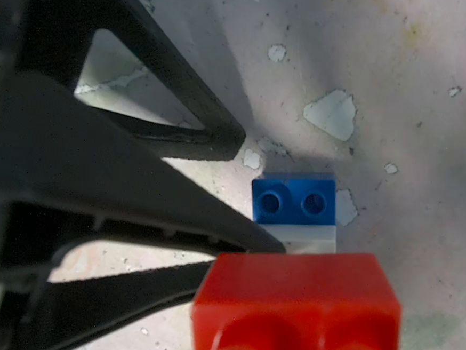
I need the length of the blue brick at (292, 199). Report lengths in inches. Answer in JSON. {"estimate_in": 1.2}
What's the depth to the blue brick at (292, 199) in inches? Answer in JSON. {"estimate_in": 5.3}
